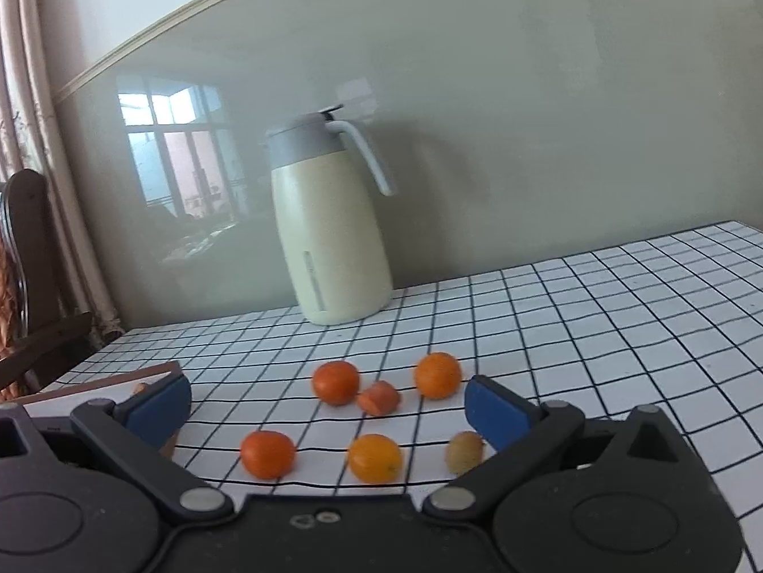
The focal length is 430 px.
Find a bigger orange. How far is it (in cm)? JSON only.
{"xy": [439, 373], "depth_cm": 32.0}
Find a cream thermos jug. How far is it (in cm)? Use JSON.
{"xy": [325, 213], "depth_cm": 51.9}
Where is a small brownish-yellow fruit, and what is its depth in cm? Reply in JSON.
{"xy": [464, 452], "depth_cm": 23.0}
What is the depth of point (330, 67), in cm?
59.1
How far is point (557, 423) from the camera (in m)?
0.077
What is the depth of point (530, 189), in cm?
55.8
